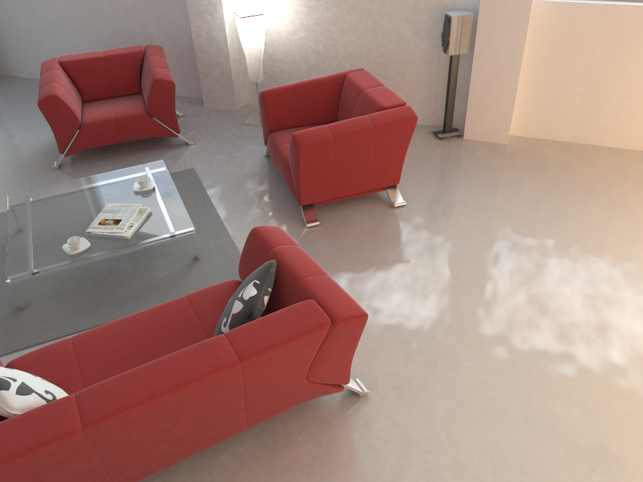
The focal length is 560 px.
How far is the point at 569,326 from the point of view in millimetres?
3244

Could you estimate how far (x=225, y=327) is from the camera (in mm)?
2521

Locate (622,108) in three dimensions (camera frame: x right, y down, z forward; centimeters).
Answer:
(258, -113, 477)

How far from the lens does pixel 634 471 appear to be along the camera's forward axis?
2510mm

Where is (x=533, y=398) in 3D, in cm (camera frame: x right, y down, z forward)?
(108, 80, 285)

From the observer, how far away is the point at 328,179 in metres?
4.10

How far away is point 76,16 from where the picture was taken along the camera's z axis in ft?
20.6

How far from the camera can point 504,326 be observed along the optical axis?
326 centimetres

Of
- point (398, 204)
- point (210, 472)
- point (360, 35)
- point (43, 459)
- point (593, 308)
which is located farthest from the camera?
point (360, 35)

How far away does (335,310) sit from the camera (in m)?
2.38

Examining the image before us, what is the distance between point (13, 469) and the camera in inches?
74.3

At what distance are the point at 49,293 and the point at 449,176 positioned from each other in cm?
316

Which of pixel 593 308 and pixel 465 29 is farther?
pixel 465 29

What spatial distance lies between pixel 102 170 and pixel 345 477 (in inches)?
144

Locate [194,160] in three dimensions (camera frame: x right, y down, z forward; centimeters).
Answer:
(-116, -74, 509)

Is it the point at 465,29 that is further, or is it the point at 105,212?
the point at 465,29

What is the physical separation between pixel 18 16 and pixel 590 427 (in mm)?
7174

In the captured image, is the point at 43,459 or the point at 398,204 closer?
the point at 43,459

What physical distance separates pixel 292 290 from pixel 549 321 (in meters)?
1.64

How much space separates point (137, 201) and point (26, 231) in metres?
0.74

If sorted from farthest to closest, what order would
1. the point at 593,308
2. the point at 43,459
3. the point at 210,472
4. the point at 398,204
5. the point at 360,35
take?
the point at 360,35 > the point at 398,204 > the point at 593,308 > the point at 210,472 > the point at 43,459

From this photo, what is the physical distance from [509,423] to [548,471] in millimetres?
279

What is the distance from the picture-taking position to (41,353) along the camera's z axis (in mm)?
2693
